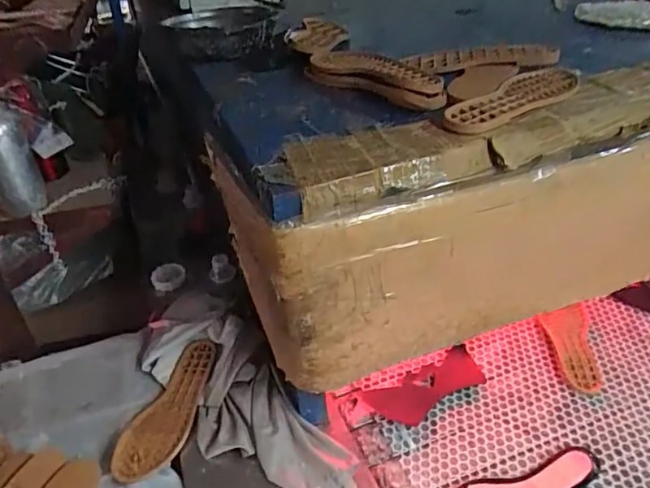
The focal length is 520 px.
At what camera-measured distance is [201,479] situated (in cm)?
71.4

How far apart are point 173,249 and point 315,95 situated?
0.60m

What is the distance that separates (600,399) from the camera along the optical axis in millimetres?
802

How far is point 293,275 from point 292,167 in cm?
12.2

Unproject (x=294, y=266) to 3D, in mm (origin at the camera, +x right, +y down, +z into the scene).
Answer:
(-34, 25, 585)

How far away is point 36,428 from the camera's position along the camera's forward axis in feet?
2.63

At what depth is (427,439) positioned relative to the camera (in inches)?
30.27

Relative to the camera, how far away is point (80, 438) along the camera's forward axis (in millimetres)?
777

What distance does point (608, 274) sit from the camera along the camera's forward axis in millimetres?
752

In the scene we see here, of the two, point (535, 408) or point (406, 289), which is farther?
point (535, 408)

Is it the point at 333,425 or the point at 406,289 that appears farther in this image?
the point at 333,425

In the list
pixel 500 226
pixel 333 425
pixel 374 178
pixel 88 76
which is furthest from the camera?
pixel 88 76

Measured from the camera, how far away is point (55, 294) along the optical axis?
46.73 inches

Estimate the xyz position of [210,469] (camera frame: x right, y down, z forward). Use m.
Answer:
(-0.160, 0.313, 0.724)

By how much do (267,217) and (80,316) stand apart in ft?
2.75

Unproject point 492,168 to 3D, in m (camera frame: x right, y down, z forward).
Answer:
(0.194, -0.087, 0.604)

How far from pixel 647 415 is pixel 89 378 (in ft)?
2.88

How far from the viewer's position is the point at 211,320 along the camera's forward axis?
2.937 feet

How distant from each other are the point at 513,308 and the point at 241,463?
43.6 cm

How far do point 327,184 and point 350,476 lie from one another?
0.40 meters

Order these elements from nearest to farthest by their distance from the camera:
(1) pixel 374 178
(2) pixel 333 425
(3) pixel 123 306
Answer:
(1) pixel 374 178
(2) pixel 333 425
(3) pixel 123 306

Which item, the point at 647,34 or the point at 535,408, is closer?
the point at 535,408

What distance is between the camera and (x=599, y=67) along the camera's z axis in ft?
2.61
